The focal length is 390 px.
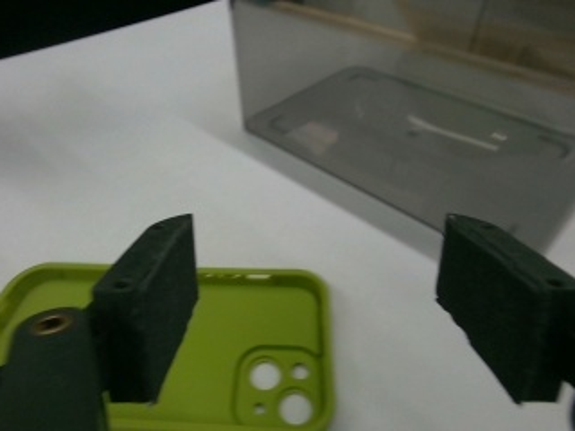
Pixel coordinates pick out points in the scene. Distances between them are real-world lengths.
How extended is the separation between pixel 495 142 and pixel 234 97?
23.2 centimetres

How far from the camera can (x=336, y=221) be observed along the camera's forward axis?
23.0 cm

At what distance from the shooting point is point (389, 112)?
20.3 centimetres

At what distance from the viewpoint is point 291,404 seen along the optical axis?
0.153 metres

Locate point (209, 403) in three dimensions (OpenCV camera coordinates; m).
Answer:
(-0.031, 0.074, 0.152)

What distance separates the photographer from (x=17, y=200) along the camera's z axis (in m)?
0.245

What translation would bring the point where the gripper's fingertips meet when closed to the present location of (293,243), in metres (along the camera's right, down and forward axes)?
(-0.005, 0.009, 0.105)

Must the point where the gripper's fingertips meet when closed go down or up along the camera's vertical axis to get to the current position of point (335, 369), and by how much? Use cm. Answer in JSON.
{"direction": "down", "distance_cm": 5.8}

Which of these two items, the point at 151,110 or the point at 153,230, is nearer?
the point at 153,230

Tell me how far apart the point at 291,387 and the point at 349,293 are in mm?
55

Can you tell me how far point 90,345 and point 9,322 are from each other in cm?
15.7

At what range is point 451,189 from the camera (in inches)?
7.92

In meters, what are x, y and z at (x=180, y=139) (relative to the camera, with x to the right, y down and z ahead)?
(-0.081, -0.058, 0.296)

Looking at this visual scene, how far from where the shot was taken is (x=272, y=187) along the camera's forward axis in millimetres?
252

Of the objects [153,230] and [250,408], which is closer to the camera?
[153,230]

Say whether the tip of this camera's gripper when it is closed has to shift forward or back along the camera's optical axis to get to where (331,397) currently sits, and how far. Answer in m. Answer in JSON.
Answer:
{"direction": "forward", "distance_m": 0.039}

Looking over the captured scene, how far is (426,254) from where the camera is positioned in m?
0.211

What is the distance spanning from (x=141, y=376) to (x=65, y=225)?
19.2 cm

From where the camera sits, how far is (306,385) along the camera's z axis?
0.518 feet

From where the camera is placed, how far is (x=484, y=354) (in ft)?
0.280

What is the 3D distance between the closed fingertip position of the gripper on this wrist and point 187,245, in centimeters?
3.7

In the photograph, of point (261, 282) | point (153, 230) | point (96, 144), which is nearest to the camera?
point (153, 230)

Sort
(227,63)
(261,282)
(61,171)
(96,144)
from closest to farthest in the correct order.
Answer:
1. (261,282)
2. (61,171)
3. (96,144)
4. (227,63)

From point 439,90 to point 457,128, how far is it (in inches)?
0.77

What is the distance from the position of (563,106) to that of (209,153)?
20.9cm

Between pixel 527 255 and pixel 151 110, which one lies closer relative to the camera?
pixel 527 255

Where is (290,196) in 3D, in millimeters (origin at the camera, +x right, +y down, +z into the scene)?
(2, -12, 246)
